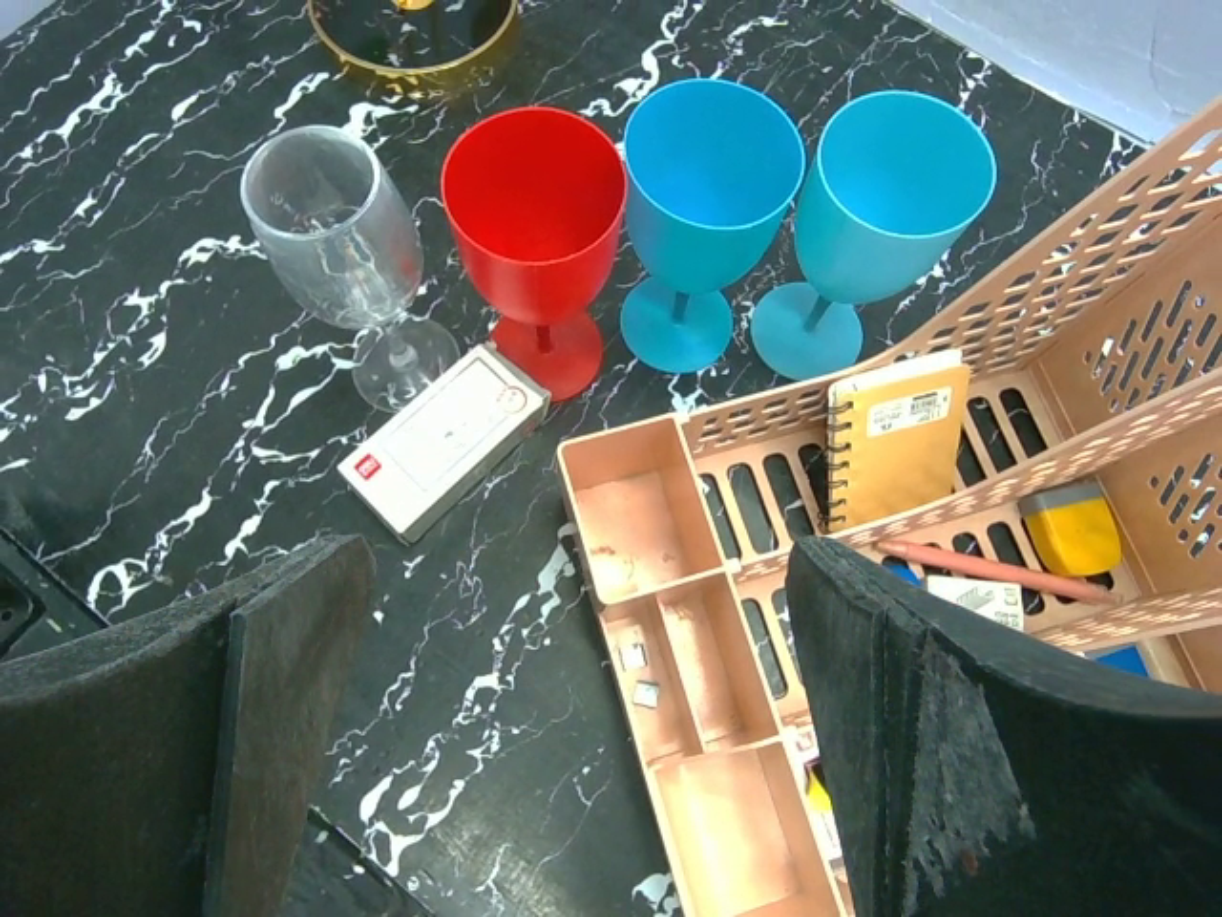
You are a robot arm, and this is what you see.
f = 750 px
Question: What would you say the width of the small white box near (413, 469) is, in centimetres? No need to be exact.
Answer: Probably around 6 cm.

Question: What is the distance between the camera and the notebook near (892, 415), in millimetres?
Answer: The depth is 404 mm.

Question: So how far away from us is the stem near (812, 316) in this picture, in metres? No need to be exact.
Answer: 0.48 m or so.

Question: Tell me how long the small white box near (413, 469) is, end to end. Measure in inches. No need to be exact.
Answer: 5 in, roughly.

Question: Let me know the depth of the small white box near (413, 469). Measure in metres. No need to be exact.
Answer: It's roughly 0.42 m from the lens.

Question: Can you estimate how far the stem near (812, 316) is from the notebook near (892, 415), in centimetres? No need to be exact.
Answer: roughly 11 cm

